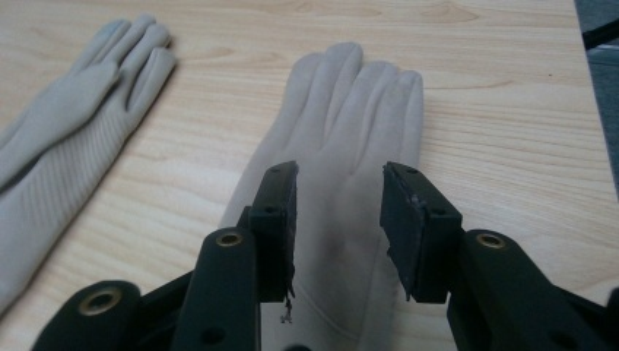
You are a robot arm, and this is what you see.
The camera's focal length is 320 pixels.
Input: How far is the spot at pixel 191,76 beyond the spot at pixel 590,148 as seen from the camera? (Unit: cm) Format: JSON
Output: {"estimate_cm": 5.6}
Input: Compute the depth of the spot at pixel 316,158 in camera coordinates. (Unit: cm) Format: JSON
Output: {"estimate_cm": 15.3}
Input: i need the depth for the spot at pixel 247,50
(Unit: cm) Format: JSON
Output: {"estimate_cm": 22.4}
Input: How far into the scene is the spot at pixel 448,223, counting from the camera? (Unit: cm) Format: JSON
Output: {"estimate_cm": 7.2}
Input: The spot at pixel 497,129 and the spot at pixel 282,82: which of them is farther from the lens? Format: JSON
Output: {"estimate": "spot at pixel 282,82"}
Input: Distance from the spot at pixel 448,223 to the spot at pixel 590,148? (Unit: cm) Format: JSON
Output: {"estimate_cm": 14.2}
